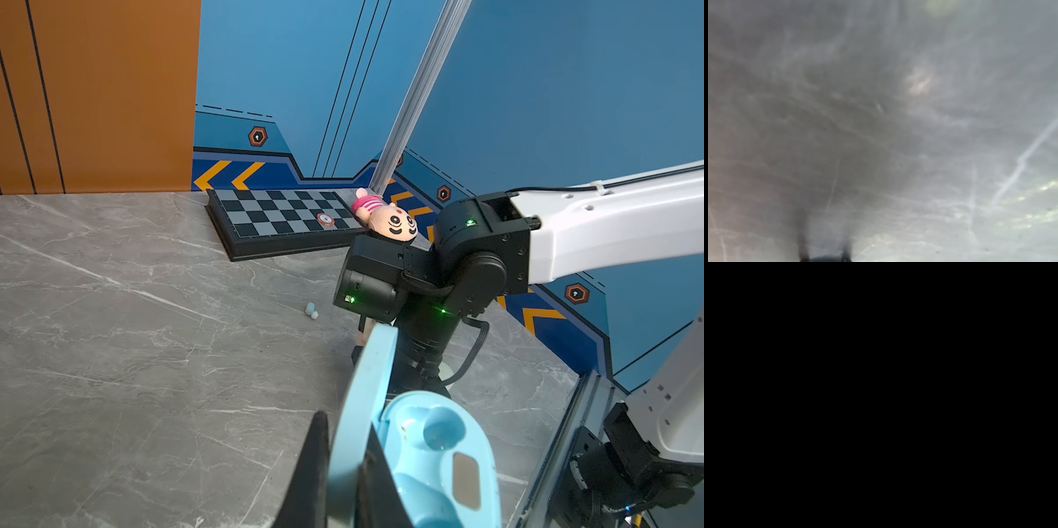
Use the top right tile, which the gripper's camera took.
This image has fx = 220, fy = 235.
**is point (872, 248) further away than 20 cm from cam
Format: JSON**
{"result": false}

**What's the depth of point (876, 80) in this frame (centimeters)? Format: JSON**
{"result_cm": 4.8}

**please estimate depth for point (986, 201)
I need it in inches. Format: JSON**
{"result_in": 3.1}

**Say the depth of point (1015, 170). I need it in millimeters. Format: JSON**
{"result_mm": 73}

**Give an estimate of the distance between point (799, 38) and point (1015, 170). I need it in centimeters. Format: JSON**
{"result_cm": 6.8}

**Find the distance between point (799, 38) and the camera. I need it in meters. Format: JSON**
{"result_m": 0.040}

